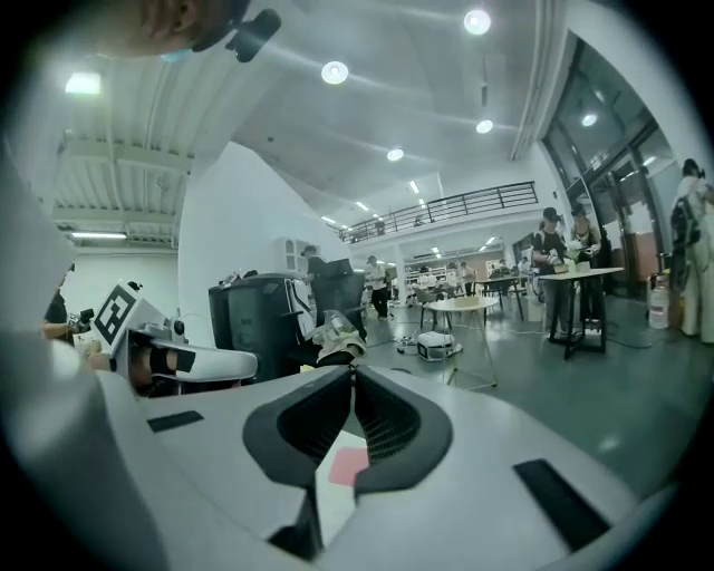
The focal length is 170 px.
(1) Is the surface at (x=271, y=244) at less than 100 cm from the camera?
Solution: no
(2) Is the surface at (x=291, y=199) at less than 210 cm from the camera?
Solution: no
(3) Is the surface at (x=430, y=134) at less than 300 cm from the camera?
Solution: no
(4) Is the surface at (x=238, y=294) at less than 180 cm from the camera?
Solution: yes
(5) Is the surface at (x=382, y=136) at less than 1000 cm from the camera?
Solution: yes
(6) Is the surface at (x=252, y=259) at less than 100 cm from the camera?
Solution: no
